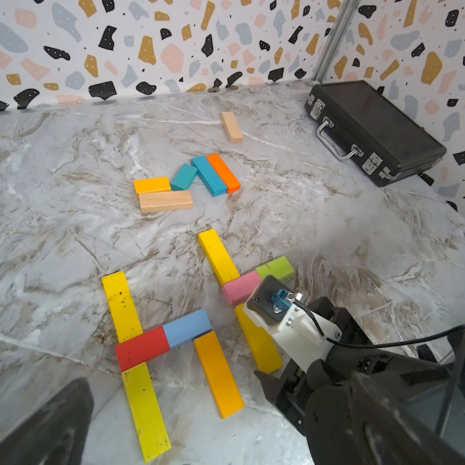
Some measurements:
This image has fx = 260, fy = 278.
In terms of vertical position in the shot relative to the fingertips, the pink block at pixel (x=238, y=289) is further up.
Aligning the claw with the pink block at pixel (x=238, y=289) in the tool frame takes 2.8 cm to the right and 14.3 cm down.
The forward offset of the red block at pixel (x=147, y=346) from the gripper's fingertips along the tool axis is 17.0 cm.
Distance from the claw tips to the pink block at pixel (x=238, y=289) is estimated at 28.9 cm.
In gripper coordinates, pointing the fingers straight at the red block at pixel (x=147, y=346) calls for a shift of 8.8 cm to the left and 16.4 cm down.
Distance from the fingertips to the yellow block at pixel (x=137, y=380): 24.8 cm.
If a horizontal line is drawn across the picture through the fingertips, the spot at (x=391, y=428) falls below it.
